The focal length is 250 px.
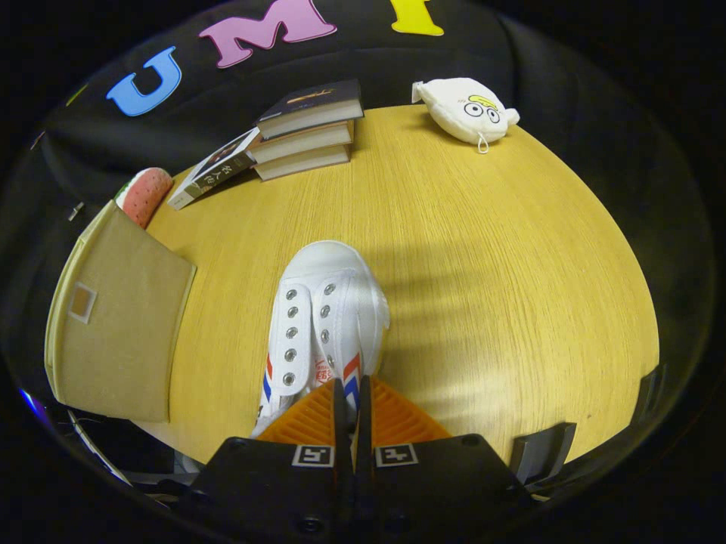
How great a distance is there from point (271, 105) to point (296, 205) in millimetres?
554

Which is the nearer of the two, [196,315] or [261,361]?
[261,361]

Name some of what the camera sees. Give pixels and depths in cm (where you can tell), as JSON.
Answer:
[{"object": "pink spotted cushion", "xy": [147, 195]}, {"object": "round wooden table", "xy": [507, 286], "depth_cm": 19.6}, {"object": "white canvas shoe", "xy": [326, 318]}, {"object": "tan fabric storage box", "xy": [119, 332]}]

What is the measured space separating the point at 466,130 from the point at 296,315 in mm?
363

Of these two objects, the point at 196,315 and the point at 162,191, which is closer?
the point at 196,315

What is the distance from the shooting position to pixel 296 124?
0.960ft

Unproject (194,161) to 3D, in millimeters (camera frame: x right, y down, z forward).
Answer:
(-598, -468, 656)

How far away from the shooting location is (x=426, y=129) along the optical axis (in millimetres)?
376

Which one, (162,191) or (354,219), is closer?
(354,219)

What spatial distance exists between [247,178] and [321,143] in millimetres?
187

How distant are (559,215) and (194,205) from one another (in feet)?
2.055

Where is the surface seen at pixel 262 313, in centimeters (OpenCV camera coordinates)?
(-10.7, 5.0, 24.5)

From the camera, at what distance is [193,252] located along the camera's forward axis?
0.334 meters

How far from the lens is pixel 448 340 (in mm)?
186

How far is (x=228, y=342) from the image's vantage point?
23.5cm

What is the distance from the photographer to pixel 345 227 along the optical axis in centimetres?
27.9

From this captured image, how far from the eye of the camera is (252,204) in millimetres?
359

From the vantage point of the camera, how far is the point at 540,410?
0.129 metres
